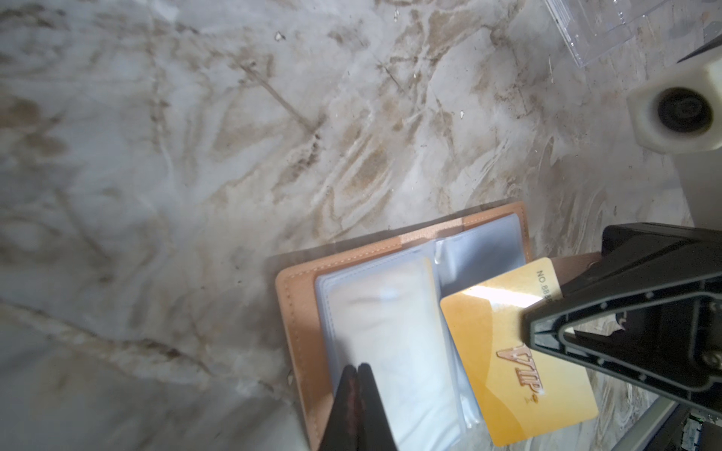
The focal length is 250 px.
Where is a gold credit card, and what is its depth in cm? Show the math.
Position in the image: (532, 390)
Opposite edges: (494, 278), (544, 433)
Size in the image = √((544 − 494)² + (433 − 278)²) = 163 px
True size ≈ 8.5 cm
Distance from the camera = focal length × true size ÷ size in the image = 250 × 8.5 ÷ 163 = 13.0 cm
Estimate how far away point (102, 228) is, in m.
0.074
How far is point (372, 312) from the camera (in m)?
0.113
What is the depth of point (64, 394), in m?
0.070
